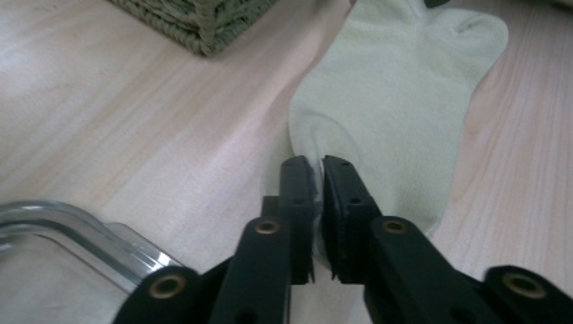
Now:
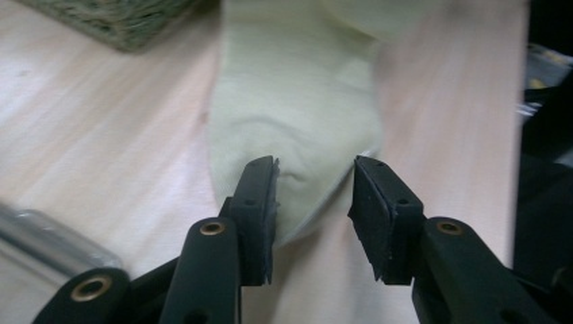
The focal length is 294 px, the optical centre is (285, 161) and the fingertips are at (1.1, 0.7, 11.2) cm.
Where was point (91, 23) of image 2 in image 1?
[174, 25]
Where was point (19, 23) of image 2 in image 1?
[98, 18]
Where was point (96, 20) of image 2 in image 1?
[180, 23]
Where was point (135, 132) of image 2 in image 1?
[217, 144]
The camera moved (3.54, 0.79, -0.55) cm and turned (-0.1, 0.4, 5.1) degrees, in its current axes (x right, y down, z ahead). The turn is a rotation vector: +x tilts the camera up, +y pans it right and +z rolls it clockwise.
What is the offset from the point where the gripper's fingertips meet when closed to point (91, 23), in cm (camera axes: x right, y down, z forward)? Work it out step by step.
Same point in image 1: (174, 25)
Lens distortion: small
With the camera's turn undone = (174, 25) rotated by (0.1, -0.4, -5.1) degrees = (160, 35)
Shift in x = 160 - 91 = 69 px
Pixels from centre = 160 - 285 = -125 px
Depth = (focal length * move right - pixels from centre * move ahead) / shift = (294 * 3.54 - (-125) * (-0.55)) / 69 = (1040.76 - 68.75) / 69 = 972.01 / 69 = 14.1 cm
Right of the camera = (x - centre x) * depth / focal length = (91 - 285) * 14.1 / 294 = -9.3 cm
Down from the camera = (y - centre y) * depth / focal length = (23 - 161) * 14.1 / 294 = -6.6 cm
From the fingertips = (right, down, depth) - fingertips = (-9.3, -6.6, 14.1) - (1.1, 0.7, 11.2) = (-10.4, -7.3, 2.9) cm
Is that point where the fingertips would close? no
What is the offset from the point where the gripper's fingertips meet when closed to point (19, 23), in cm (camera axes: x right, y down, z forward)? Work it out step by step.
Same point in image 1: (98, 18)
Lens distortion: small
With the camera's turn undone = (98, 18) rotated by (0.1, -0.4, -5.1) degrees = (83, 34)
Shift in x = 83 - 19 = 64 px
Pixels from centre = 83 - 285 = -202 px
Depth = (focal length * move right - pixels from centre * move ahead) / shift = (294 * 3.54 - (-202) * (-0.55)) / 64 = (1040.76 - 111.1) / 64 = 929.66 / 64 = 14.5 cm
Right of the camera = (x - centre x) * depth / focal length = (19 - 285) * 14.5 / 294 = -13.1 cm
Down from the camera = (y - centre y) * depth / focal length = (23 - 161) * 14.5 / 294 = -6.8 cm
From the fingertips = (right, down, depth) - fingertips = (-13.1, -6.8, 14.5) - (1.1, 0.7, 11.2) = (-14.2, -7.5, 3.3) cm
Is that point where the fingertips would close? no
